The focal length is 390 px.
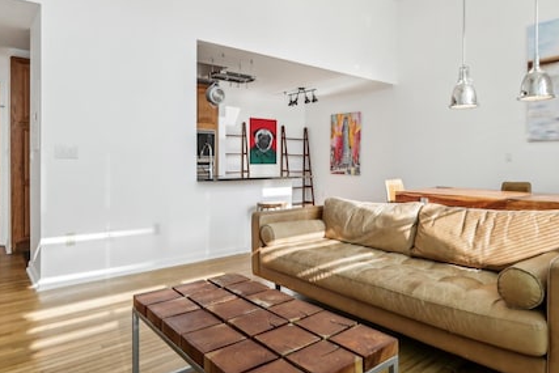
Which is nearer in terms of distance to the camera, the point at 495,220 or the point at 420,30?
the point at 495,220

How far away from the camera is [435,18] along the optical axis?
5737 mm

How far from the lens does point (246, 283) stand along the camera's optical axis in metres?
2.09

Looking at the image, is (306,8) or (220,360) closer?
(220,360)

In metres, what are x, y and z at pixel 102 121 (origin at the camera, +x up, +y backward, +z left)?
(0.62, -3.72, 1.63)

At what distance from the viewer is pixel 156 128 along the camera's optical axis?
4.03 meters

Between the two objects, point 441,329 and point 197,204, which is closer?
point 441,329

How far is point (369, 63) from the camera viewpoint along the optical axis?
5.93 m

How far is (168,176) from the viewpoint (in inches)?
163

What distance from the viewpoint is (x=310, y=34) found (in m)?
5.15

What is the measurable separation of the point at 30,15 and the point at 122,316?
286 cm

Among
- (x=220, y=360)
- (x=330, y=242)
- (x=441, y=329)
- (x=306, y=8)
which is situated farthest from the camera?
(x=306, y=8)

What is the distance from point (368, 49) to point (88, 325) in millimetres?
5167

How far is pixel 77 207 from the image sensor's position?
367 centimetres

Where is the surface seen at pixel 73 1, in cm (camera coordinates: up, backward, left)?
(164, -350, 181)

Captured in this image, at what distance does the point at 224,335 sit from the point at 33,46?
364 cm

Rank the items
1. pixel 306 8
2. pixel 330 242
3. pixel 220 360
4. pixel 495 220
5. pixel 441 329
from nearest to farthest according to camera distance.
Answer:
pixel 220 360 → pixel 441 329 → pixel 495 220 → pixel 330 242 → pixel 306 8

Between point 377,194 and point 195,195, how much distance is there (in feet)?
12.1

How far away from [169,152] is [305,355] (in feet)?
10.6

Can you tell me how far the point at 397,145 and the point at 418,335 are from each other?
4.81 m

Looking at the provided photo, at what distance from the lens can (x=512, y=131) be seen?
489 centimetres

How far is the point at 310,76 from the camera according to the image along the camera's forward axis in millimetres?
5877

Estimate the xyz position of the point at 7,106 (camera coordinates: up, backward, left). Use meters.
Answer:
(1.04, -5.21, 3.48)
